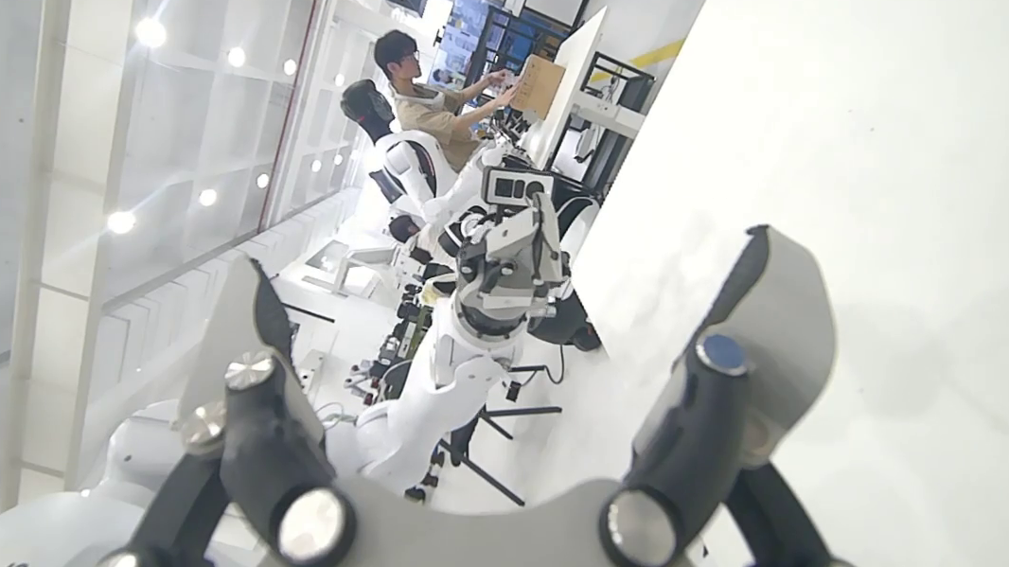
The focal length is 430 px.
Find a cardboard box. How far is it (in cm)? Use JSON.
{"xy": [538, 82], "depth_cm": 177.5}
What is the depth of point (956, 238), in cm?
20.3
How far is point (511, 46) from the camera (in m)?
3.462
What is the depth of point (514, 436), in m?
2.854
